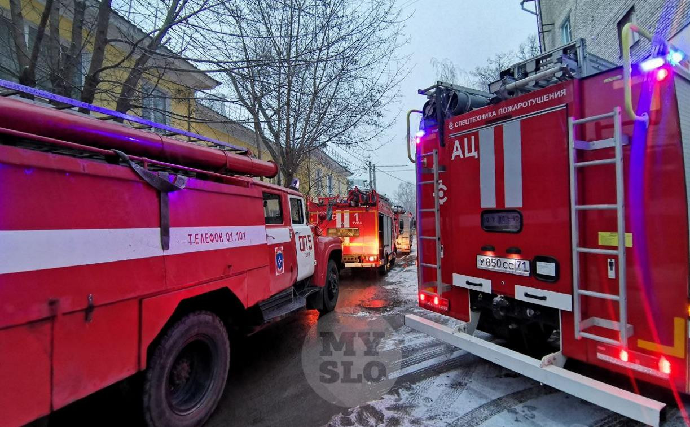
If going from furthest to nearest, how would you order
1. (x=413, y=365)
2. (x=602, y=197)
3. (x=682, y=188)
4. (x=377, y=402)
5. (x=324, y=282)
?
(x=324, y=282), (x=413, y=365), (x=377, y=402), (x=602, y=197), (x=682, y=188)

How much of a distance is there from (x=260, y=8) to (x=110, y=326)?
5852mm

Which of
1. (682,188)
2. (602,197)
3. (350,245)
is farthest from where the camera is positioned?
(350,245)

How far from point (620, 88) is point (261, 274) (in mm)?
3802

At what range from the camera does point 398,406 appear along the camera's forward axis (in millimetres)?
3359

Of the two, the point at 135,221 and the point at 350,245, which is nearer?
the point at 135,221

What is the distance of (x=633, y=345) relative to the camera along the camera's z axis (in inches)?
101

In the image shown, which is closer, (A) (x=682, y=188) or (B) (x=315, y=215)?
(A) (x=682, y=188)

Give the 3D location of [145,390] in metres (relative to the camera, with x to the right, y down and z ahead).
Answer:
(-1.53, 1.36, 2.67)

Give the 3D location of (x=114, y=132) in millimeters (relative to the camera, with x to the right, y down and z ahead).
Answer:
(-1841, -646, 2773)

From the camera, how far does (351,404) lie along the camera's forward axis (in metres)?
3.46

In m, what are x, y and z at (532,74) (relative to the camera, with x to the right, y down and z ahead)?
(1.93, -1.43, 3.57)

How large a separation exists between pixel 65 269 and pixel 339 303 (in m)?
6.19

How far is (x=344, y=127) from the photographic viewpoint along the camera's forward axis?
10469 mm

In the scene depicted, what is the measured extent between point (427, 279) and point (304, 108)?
731cm

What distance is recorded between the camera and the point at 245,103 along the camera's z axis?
20.3ft

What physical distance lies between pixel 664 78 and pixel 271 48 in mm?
8116

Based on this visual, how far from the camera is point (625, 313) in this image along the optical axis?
250 cm

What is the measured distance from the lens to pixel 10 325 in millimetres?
1832

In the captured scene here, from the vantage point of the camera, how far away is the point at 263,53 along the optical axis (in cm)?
692

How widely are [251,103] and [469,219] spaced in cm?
594

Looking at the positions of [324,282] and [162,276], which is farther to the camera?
[324,282]

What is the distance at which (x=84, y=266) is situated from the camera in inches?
87.0
